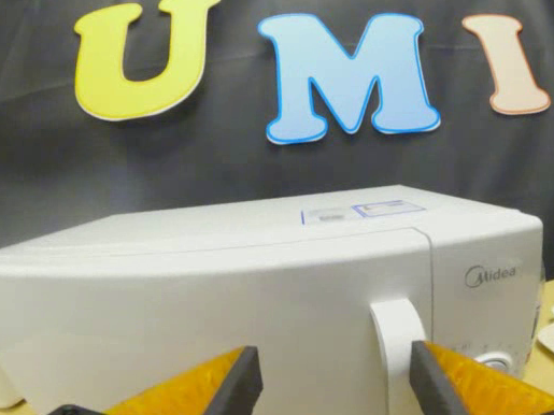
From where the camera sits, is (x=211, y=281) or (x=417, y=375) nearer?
(x=417, y=375)

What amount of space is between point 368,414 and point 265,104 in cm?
59.0

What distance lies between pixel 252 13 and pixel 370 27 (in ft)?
0.858

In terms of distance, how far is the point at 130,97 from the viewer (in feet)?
2.028

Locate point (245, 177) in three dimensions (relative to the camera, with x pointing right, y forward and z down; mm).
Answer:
(-58, 630, -61)

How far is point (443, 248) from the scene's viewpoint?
0.167 metres

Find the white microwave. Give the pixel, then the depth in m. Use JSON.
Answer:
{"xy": [204, 318], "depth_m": 0.178}

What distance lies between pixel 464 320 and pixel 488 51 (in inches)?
30.26

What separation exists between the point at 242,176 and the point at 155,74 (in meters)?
0.309

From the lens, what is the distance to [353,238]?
0.598ft

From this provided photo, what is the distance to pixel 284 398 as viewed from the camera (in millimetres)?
180

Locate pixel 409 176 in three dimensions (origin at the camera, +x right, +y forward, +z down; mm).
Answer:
(257, 632, -67)

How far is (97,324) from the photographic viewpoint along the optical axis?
183 millimetres

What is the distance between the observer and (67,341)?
0.186 m

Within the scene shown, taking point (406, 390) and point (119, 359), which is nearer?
point (406, 390)

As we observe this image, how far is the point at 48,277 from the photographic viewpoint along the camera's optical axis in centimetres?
18.3

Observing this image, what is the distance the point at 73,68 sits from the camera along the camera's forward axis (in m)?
0.611

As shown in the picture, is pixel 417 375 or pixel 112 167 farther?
pixel 112 167
